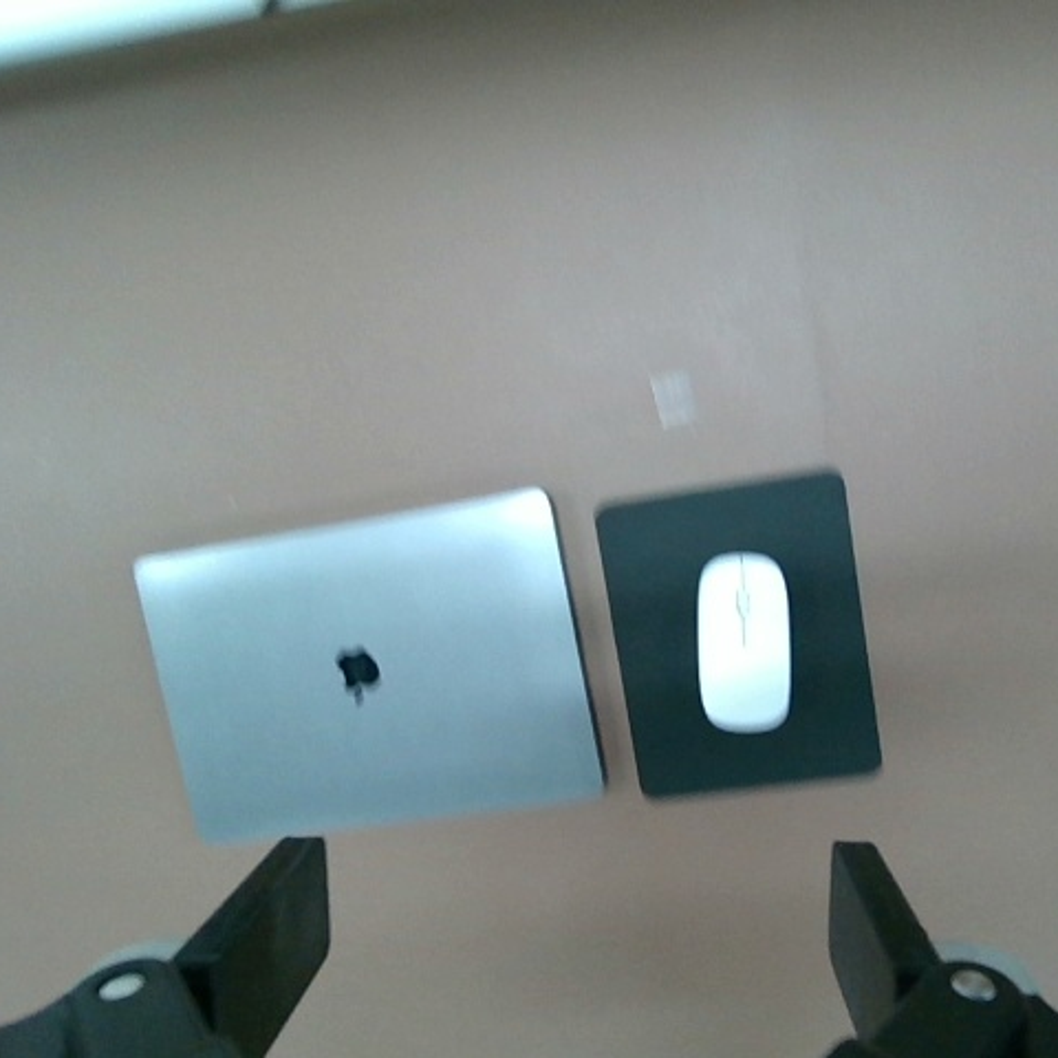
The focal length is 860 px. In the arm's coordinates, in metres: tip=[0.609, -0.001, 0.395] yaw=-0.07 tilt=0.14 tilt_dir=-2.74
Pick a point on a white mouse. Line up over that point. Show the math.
White mouse: at (743, 605)
Going straight down, the gripper lands at: (695, 540)
Offset right in the image ≈ 0.032 m
Offset up in the image ≈ -0.039 m
Image right, in the arm's axes = (cos(yaw), sin(yaw)) = (cos(-0.07), sin(-0.07)) = (0.998, -0.070)
Image up, in the arm's axes = (-sin(yaw), cos(yaw)) = (0.070, 0.998)
Move = offset right × image right + offset up × image up = 0.032 × (0.998, -0.070) + (-0.039) × (0.070, 0.998) = (0.029, -0.041) m
Target = tip + move = (0.609, -0.001) + (0.029, -0.041) = (0.638, -0.042) m
Length of the move = √(0.029² + (-0.041)²) = 0.050 m
Lined up before moving (within 0.02 m)? 0.050 ≥ 0.02, so no
